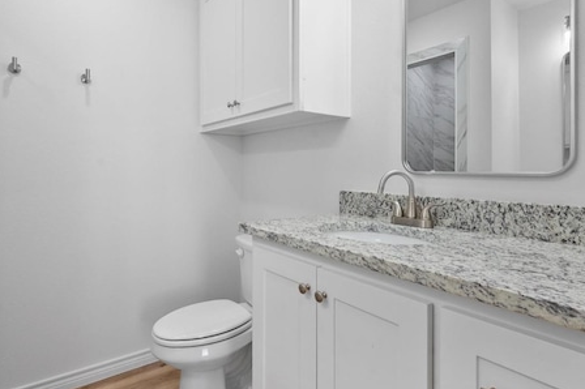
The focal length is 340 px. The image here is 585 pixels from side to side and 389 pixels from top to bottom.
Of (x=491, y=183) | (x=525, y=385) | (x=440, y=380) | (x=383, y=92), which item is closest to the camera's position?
(x=525, y=385)

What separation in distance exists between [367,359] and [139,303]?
155 cm

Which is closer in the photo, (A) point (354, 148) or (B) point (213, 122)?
(A) point (354, 148)

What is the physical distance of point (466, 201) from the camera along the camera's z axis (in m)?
1.23

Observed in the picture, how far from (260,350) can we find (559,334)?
881 millimetres

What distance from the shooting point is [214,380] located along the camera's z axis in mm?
1583

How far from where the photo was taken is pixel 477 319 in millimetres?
669

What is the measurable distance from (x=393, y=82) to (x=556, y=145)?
2.00 ft

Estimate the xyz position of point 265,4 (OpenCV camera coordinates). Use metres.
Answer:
(-0.13, -0.88, 1.53)

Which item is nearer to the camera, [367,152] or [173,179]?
[367,152]

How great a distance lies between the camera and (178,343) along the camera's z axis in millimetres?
1446

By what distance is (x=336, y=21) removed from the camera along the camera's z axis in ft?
4.94

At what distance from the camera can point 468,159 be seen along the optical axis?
49.4 inches

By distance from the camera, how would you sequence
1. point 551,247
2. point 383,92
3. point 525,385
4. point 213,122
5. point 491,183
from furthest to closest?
point 213,122, point 383,92, point 491,183, point 551,247, point 525,385

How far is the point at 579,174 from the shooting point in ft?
3.37

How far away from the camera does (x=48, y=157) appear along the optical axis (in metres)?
1.62

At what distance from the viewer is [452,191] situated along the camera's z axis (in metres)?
1.30

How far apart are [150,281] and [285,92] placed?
53.5 inches

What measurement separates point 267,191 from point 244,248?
1.52ft

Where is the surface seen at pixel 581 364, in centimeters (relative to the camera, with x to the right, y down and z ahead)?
(43, 25, 56)

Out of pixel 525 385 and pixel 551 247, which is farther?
pixel 551 247

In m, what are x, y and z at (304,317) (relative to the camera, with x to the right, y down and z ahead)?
(0.03, 0.36, 1.02)

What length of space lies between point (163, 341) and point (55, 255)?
76cm
